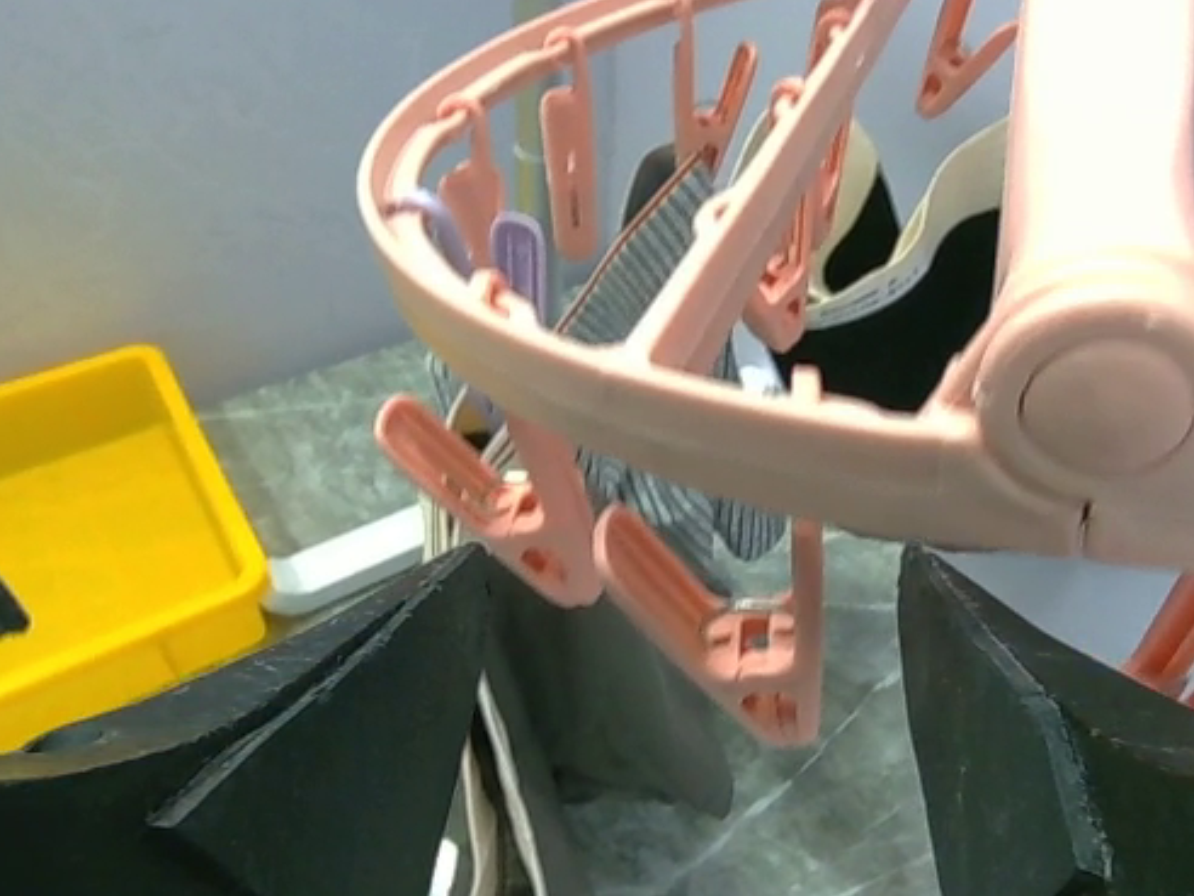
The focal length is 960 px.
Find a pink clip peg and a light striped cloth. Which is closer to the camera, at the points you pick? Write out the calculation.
Pink clip peg: at (566, 105), depth ~ 31.2 cm
Light striped cloth: at (637, 265), depth ~ 38.0 cm
Compare the depths: 31.2 < 38.0
Closer: pink clip peg
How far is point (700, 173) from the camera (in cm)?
36.1
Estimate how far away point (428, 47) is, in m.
0.653
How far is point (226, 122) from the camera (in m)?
0.605
